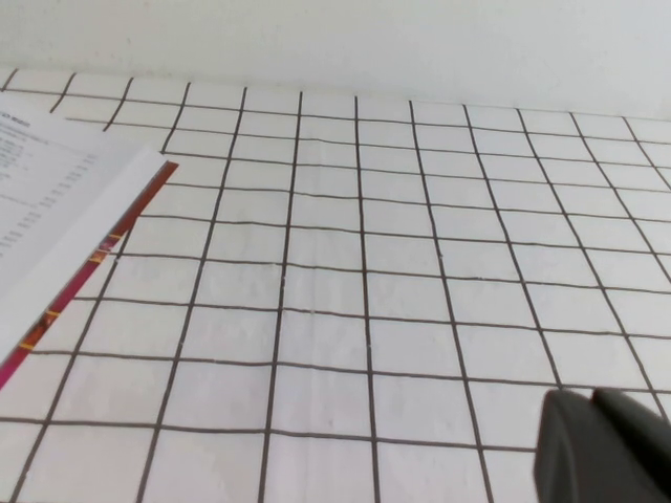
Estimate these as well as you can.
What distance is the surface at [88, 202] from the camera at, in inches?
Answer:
About 15.7 in.
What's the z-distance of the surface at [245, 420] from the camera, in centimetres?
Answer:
I'd say 28.5 cm.
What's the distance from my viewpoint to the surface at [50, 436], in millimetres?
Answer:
Around 272 mm.
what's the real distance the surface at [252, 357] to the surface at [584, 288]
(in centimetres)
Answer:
Roughly 20.3 cm in a straight line.
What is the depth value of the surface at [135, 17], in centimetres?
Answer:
Depth: 51.6 cm.
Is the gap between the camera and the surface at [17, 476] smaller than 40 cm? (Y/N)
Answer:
Y.
